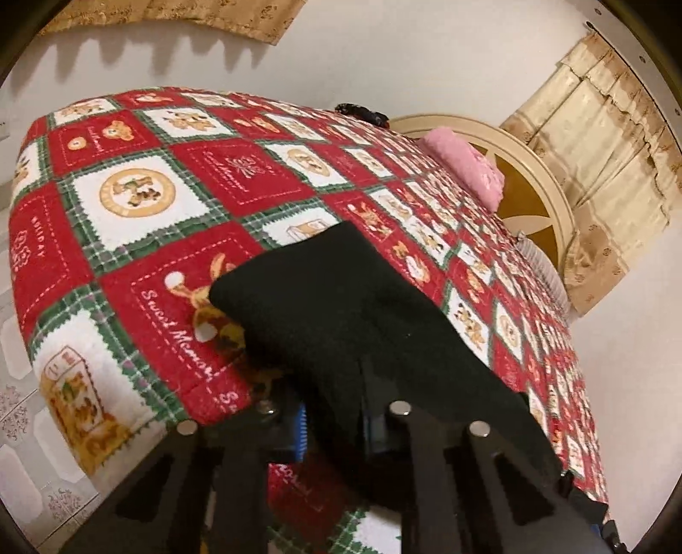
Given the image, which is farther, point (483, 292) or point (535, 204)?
point (535, 204)

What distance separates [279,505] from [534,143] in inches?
83.57

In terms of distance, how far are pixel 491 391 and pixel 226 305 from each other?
0.204 meters

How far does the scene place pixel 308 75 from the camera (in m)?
1.358

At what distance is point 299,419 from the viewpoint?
0.241 feet

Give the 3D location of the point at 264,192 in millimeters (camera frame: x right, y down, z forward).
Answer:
(-60, -67, 196)

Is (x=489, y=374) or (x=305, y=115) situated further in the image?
(x=305, y=115)

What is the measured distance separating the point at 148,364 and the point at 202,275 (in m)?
0.056

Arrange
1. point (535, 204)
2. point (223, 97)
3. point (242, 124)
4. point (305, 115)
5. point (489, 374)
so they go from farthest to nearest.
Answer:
point (535, 204) → point (305, 115) → point (223, 97) → point (242, 124) → point (489, 374)

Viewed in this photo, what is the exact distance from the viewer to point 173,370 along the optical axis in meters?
0.087

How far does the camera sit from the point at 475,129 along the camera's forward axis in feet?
4.781

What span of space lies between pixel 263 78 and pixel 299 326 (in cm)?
160.5

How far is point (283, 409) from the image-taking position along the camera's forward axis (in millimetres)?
76

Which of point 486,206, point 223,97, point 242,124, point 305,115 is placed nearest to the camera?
point 242,124

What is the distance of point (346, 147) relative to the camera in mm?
425

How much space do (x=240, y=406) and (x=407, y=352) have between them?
100 mm

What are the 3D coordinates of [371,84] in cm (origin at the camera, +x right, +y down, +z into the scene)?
(25.0, -150.6, 163.5)

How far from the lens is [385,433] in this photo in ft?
0.223

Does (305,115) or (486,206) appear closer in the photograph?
(305,115)

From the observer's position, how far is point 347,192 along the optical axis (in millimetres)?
292

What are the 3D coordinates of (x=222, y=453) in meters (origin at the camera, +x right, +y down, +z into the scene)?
(-0.034, 0.050, 0.057)

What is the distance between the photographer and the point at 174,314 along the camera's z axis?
0.102 metres

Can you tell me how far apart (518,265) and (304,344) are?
1081 millimetres
